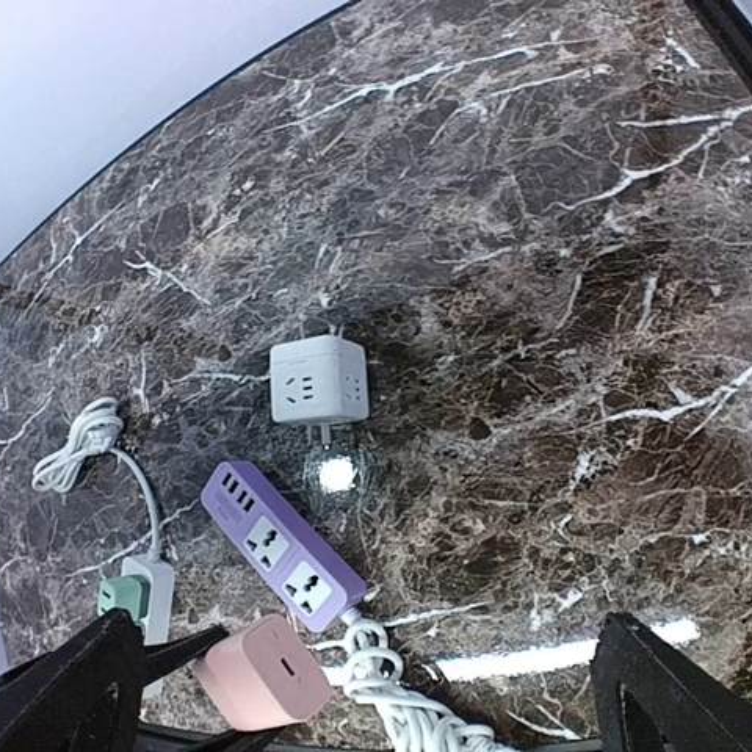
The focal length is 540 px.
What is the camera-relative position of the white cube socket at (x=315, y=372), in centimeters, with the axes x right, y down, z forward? (-3.7, -0.4, 37.1)
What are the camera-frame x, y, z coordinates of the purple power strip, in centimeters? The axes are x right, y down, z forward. (-5.1, 14.4, 38.7)
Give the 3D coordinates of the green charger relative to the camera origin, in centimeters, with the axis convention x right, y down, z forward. (-22.2, 19.6, 43.3)
